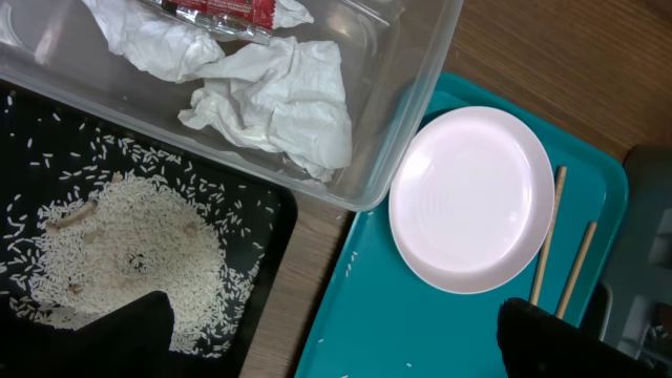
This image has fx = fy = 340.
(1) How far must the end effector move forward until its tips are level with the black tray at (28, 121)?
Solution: 18.6 cm
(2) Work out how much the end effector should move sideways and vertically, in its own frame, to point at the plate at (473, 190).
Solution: 14.2 cm right, 8.4 cm down
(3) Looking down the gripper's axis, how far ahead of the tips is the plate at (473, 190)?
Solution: 24.8 cm
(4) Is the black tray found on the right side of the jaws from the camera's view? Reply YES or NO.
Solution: NO
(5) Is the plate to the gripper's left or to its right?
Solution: Right
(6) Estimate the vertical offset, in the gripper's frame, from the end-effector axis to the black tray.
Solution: 0.5 cm up
